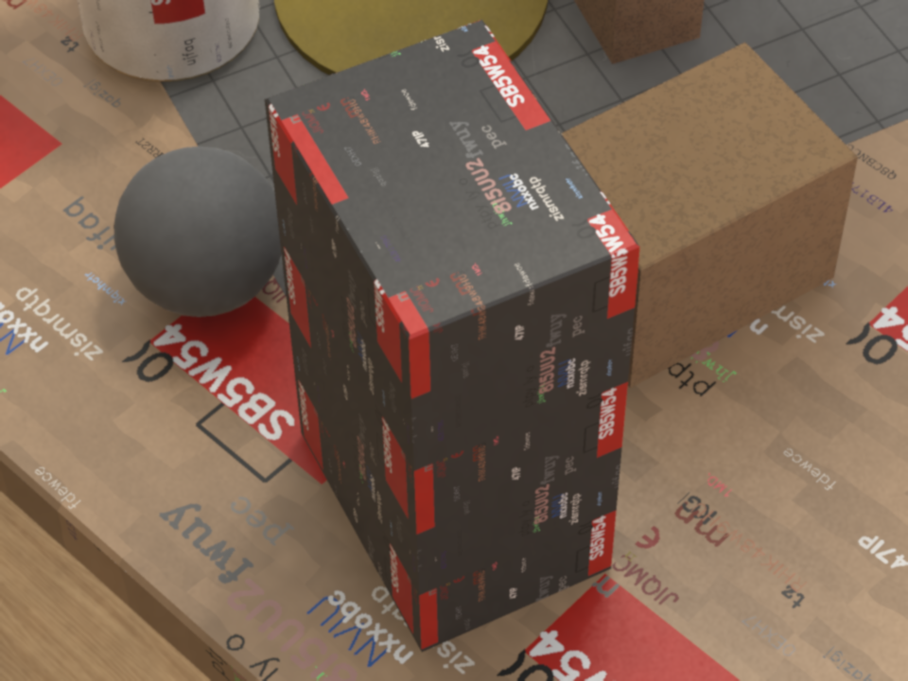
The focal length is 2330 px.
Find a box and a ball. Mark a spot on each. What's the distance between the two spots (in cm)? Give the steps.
Box: at (455, 326), depth ≈ 59.0 cm
Ball: at (198, 231), depth ≈ 75.0 cm
Offset across the image ≈ 8.9 cm
Depth offset = 75.0 − 59.0 = 16.0 cm
Total distance = √(offset across the image² + depth offset²) = √(8.9² + 16.0²) = 18.3 cm
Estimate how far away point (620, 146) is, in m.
0.751
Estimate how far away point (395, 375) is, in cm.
61.2
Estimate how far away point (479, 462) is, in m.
0.646
